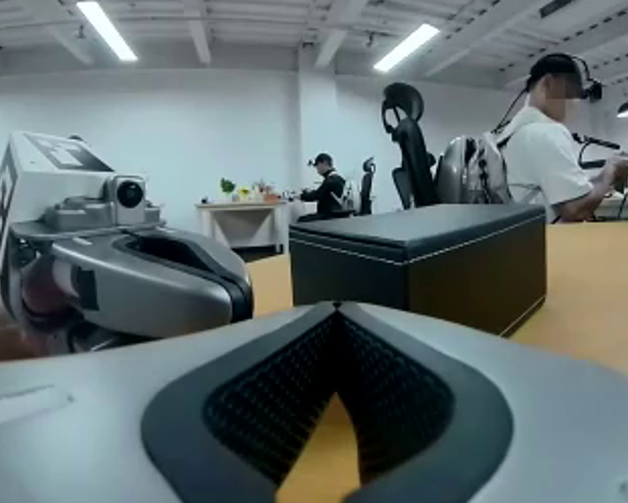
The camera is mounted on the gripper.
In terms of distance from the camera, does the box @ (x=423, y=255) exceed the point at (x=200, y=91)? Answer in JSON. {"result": false}
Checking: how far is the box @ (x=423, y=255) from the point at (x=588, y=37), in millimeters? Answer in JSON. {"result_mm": 4445}
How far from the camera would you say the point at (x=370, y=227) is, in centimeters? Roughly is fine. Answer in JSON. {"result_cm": 25}
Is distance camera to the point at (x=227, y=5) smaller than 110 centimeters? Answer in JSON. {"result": false}
